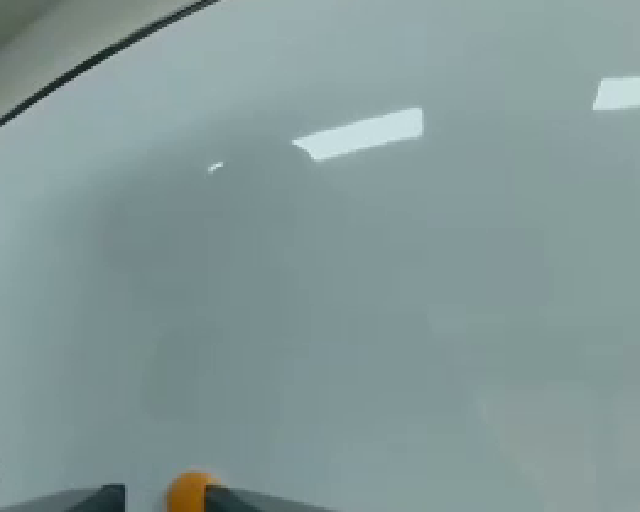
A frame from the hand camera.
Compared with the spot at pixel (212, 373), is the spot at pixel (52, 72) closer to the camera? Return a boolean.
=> false
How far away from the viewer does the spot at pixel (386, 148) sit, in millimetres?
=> From the viewpoint of this photo, the spot at pixel (386, 148) is 215 mm away.
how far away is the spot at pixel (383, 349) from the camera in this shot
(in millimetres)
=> The camera is separated from the spot at pixel (383, 349) by 166 mm.
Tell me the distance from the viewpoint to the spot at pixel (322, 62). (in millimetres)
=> From the viewpoint of this photo, the spot at pixel (322, 62) is 260 mm away.
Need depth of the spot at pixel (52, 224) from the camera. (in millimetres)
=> In this image, the depth of the spot at pixel (52, 224) is roughly 258 mm.
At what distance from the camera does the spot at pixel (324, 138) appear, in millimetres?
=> The spot at pixel (324, 138) appears at a camera distance of 227 mm.
